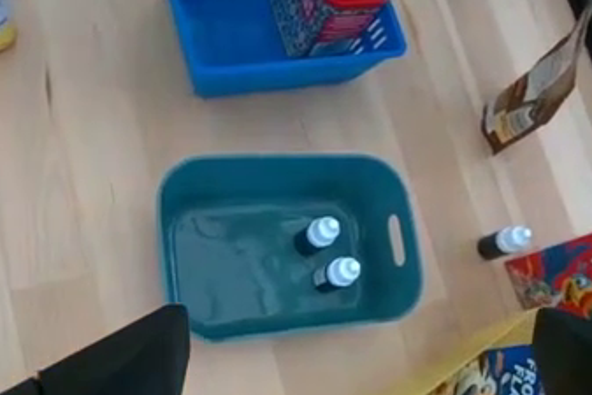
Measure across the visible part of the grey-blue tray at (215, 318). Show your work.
True size ≈ 11.4 cm
Edges: (278, 155), (299, 329)
Size in the image = √((299 - 278)² + (329 - 155)²) = 175 px
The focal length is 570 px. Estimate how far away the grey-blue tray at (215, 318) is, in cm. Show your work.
Depth = focal length × true size / size in the image = 570 × 11.4 / 175 = 37.1 cm
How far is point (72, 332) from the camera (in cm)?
33.0
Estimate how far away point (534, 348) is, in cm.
10.8
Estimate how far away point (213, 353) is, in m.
0.354
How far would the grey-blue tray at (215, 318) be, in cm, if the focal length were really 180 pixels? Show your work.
Depth = focal length × true size / size in the image = 180 × 11.4 / 175 = 11.7 cm
